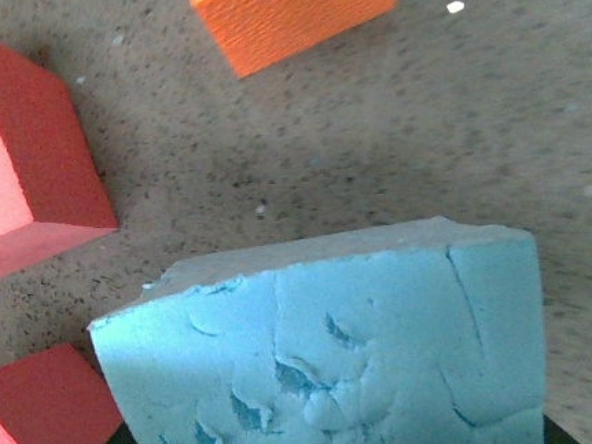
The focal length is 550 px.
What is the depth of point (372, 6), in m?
0.18
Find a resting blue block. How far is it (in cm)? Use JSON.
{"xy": [333, 396], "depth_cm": 7.2}
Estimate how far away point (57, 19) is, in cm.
19.8
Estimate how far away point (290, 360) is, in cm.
7.2
